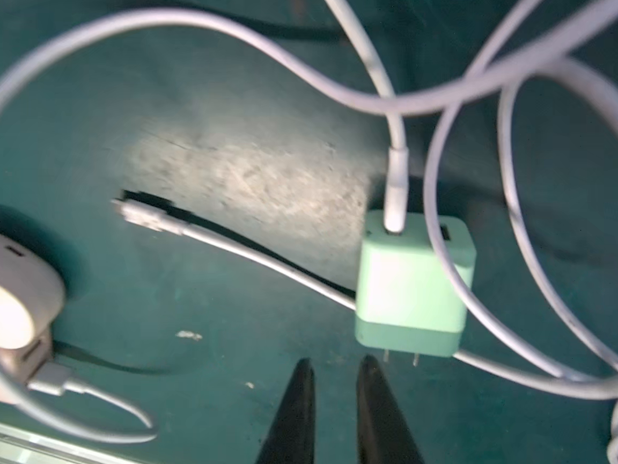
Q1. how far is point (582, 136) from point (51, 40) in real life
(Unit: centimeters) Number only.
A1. 20.0

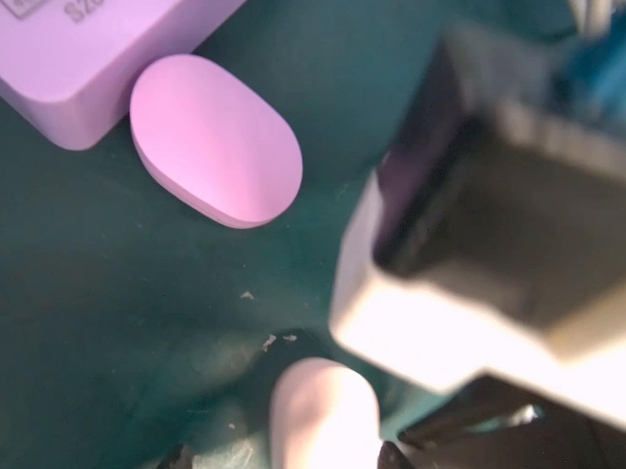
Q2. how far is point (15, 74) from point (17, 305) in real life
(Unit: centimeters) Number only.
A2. 6.5

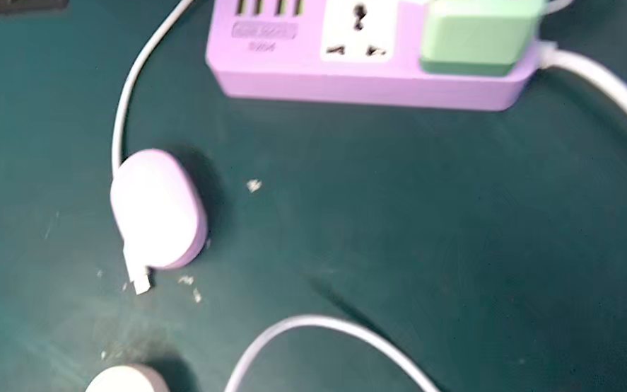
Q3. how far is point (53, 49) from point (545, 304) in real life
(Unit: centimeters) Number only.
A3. 31.7

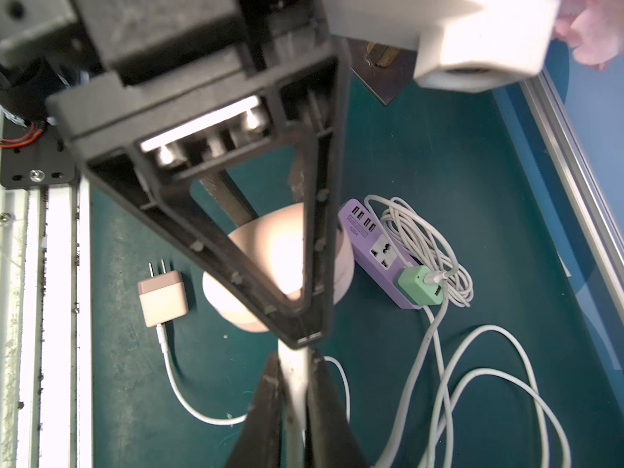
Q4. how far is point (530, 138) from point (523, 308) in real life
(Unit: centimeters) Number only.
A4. 30.2

